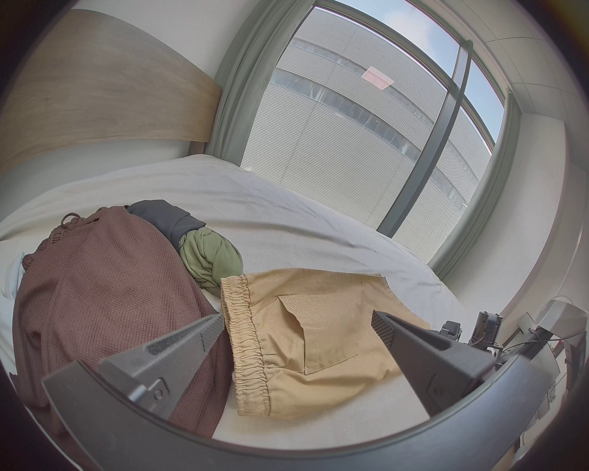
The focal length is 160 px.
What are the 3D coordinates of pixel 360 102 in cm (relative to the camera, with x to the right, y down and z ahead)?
(44.6, -91.6, 84.0)

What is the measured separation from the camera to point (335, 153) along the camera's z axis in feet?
3.589

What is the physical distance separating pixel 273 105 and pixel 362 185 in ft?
3.001

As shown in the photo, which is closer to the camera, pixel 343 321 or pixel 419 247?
pixel 343 321

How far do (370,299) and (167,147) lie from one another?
1109 millimetres

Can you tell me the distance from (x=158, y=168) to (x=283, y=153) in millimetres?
843

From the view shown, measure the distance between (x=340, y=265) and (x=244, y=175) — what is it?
0.732 meters

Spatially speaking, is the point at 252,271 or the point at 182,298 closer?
the point at 182,298

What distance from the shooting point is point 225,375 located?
12.5 cm

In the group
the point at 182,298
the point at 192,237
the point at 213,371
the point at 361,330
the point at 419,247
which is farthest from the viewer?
the point at 419,247

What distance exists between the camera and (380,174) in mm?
1176

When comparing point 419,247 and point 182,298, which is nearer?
point 182,298

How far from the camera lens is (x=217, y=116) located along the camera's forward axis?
0.817 meters

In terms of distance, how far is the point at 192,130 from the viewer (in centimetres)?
69.5

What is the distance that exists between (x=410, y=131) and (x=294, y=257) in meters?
1.487

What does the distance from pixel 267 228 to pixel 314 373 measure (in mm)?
361

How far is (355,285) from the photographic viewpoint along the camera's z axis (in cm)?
36.7

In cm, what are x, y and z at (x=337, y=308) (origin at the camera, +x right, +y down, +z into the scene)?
(7.5, 12.7, 25.8)

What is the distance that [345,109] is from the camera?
2.966ft

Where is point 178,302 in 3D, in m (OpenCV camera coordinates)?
(-0.131, 0.075, 0.146)

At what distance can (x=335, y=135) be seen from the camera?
1.036 meters

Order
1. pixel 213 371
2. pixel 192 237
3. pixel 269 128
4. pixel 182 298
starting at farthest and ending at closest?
pixel 269 128 > pixel 192 237 > pixel 182 298 > pixel 213 371

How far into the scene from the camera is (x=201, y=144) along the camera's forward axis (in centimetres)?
86.8
